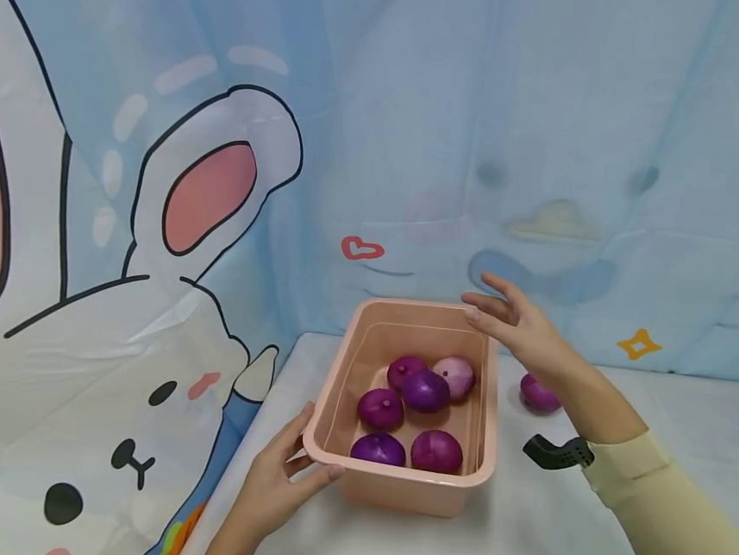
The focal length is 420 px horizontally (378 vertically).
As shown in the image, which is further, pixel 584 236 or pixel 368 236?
pixel 368 236

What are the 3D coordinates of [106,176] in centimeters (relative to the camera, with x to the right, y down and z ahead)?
(-24.9, -10.6, 41.0)

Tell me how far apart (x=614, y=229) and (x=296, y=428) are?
0.498m

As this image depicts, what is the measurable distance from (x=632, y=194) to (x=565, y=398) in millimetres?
294

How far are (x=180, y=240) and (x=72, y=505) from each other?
1.017 ft

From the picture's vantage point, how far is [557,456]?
41.4 centimetres

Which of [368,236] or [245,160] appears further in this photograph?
[368,236]

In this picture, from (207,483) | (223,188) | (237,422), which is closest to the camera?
(223,188)

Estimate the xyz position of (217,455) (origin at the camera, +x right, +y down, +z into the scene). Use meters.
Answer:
(-0.231, 0.300, 0.641)

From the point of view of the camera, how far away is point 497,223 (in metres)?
0.586

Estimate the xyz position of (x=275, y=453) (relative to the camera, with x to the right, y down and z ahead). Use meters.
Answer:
(-0.109, 0.226, 0.487)

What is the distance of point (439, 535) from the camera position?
55.8 cm

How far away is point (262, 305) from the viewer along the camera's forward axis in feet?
2.374

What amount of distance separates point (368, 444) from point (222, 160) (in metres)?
0.483

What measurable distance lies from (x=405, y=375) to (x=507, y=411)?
0.189 metres

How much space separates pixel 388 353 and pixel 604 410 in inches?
17.34

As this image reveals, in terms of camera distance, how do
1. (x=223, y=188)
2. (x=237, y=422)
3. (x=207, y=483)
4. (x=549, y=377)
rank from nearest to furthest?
(x=549, y=377), (x=223, y=188), (x=207, y=483), (x=237, y=422)

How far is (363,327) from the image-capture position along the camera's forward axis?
2.298 feet

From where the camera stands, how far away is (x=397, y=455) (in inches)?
24.28

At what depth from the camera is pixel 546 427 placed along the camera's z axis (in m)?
0.689

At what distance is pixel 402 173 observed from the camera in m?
0.579

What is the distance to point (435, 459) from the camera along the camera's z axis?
576mm

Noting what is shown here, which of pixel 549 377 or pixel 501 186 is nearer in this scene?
pixel 549 377
